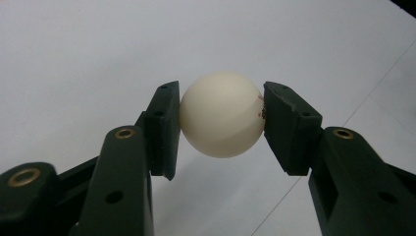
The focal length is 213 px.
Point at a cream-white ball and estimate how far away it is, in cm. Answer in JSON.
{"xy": [222, 114], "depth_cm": 10.1}
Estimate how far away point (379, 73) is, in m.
0.28
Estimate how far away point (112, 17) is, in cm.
21.8
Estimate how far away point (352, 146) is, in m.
0.07
